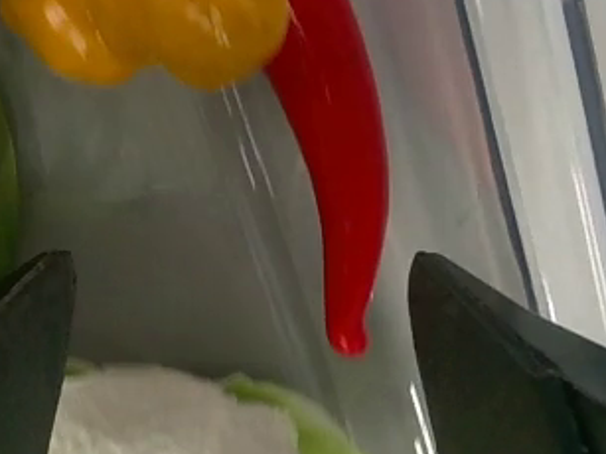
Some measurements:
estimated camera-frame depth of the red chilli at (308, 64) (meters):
0.167
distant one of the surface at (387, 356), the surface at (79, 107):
surface at (387, 356)
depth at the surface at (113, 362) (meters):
0.228
